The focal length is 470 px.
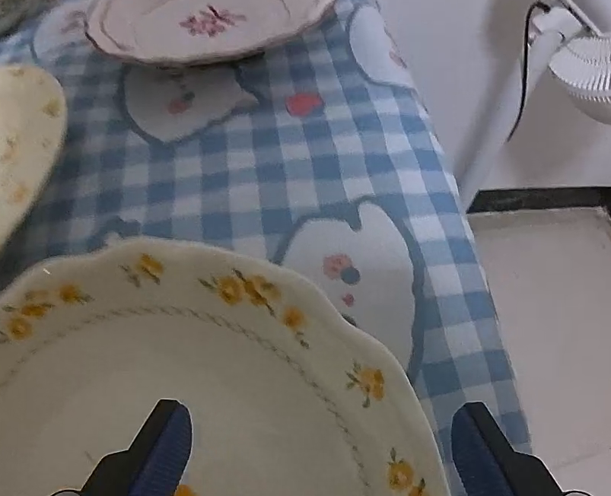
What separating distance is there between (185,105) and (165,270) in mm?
136

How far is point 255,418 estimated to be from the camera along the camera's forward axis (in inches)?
6.31

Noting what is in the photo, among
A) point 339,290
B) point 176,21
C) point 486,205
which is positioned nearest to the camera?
point 339,290

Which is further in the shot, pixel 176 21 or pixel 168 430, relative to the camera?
pixel 176 21

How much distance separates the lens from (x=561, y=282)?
1027 millimetres

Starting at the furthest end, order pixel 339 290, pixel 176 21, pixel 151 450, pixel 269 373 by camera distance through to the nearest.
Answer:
pixel 176 21 → pixel 339 290 → pixel 269 373 → pixel 151 450

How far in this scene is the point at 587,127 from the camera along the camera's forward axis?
2.855ft

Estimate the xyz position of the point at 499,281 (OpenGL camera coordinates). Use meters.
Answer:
(0.452, -0.072, -1.027)

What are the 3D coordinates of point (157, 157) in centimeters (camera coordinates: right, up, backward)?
(-8.1, 5.1, -24.8)

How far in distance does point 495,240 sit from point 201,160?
989mm

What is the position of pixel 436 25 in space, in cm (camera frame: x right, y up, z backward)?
(19.4, 34.2, -63.7)

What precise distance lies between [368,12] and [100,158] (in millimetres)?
218

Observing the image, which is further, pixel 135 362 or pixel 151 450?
pixel 135 362

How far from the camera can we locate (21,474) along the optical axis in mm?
146

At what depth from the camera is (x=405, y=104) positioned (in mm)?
270

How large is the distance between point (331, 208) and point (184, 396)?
0.374ft

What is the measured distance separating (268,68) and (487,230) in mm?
941

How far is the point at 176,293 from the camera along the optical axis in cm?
17.8

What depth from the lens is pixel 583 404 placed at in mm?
869

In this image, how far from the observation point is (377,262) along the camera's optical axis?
0.214 meters

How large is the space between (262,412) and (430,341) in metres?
0.079

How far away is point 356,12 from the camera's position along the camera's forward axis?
31.9 centimetres

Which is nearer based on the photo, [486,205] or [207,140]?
[207,140]
